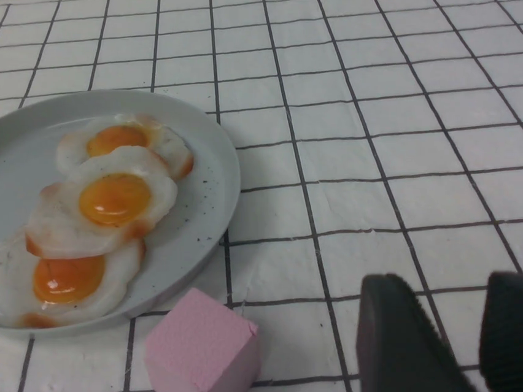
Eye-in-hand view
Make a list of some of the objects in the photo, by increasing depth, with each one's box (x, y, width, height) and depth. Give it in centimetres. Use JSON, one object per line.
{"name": "pink cube", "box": [144, 288, 116, 104], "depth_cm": 21.9}
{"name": "fried egg", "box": [25, 146, 152, 113], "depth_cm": 30.2}
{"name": "fried egg", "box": [56, 114, 138, 66], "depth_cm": 35.8}

